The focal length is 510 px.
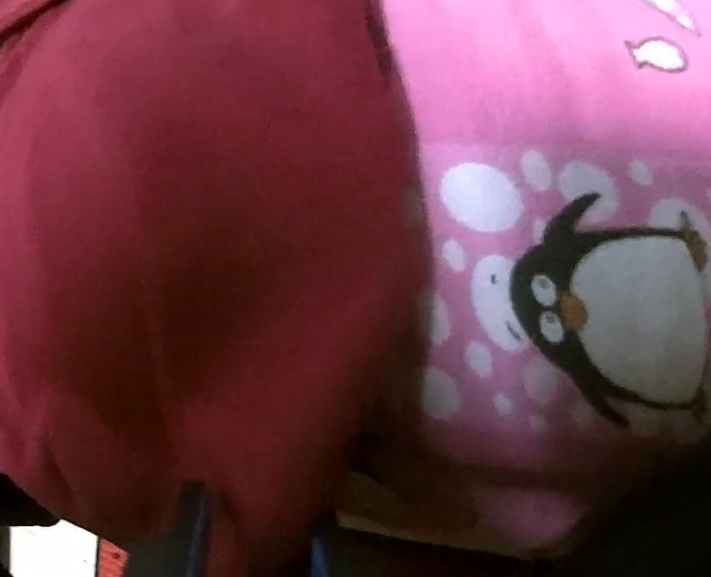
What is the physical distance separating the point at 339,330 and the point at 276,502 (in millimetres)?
44

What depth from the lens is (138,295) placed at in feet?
0.468

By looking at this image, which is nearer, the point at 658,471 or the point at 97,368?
the point at 658,471

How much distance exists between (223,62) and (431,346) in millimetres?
104

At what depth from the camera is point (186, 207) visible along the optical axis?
0.447 feet

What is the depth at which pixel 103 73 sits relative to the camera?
0.562 feet

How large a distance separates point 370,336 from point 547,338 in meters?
0.043

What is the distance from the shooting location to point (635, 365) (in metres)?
0.106

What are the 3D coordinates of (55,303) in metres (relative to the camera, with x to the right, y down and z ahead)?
(-0.107, 0.003, 0.158)

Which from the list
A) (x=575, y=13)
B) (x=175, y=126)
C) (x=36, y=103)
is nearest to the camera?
(x=575, y=13)

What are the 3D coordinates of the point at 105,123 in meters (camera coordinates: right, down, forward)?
(-0.085, -0.063, 0.158)

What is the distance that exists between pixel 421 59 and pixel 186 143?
71mm

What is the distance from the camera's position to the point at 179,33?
0.513 ft

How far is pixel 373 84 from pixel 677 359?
101 millimetres

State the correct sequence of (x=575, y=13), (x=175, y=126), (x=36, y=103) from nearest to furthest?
(x=575, y=13) < (x=175, y=126) < (x=36, y=103)

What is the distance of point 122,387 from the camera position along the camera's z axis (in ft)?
0.490

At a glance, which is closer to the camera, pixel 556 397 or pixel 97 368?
pixel 556 397

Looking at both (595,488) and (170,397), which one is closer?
(595,488)

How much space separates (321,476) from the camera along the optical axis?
11.4 cm

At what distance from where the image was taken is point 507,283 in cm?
11.5

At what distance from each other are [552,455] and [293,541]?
0.230ft

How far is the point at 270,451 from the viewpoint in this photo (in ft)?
0.383

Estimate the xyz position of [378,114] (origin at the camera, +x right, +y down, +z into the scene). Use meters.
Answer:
(0.007, -0.045, 0.125)
